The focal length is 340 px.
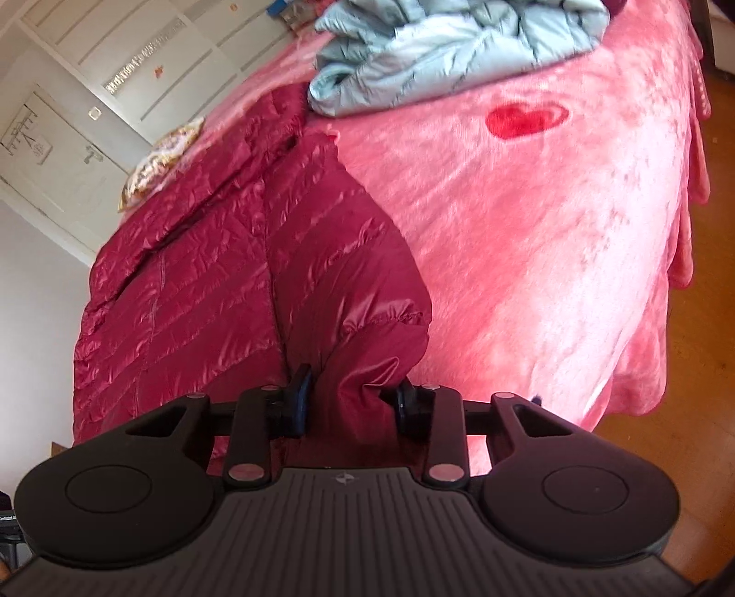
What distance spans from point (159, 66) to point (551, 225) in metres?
2.84

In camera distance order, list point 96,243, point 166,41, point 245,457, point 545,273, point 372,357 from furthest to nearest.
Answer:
point 96,243 > point 166,41 > point 545,273 > point 372,357 > point 245,457

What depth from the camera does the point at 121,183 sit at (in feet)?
8.04

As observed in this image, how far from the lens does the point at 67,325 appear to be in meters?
1.94

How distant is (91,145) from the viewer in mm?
2110

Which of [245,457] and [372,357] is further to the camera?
[372,357]

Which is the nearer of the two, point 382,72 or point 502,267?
point 502,267

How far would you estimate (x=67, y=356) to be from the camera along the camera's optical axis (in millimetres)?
1725

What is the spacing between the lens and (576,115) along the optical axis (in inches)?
6.80

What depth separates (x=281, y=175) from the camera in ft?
0.99

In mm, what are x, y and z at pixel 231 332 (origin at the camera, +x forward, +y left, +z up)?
(229, 90, -24)

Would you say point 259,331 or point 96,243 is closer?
point 259,331

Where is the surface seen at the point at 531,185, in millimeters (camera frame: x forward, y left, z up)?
(174, -100, 66)

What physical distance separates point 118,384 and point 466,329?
0.35 m

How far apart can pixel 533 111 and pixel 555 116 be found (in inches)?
0.71

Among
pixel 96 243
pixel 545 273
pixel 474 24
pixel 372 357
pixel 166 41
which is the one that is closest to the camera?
pixel 372 357

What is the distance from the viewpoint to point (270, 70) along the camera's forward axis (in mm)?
1059

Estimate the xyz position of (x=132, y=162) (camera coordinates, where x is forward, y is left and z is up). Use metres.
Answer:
(2.418, 2.049, 1.225)

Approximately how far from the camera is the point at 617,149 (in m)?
0.15

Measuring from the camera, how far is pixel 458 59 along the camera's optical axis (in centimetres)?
21.6

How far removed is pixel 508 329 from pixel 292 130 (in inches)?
12.72

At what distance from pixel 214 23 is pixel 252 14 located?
0.33 m

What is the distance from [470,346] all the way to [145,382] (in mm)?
275
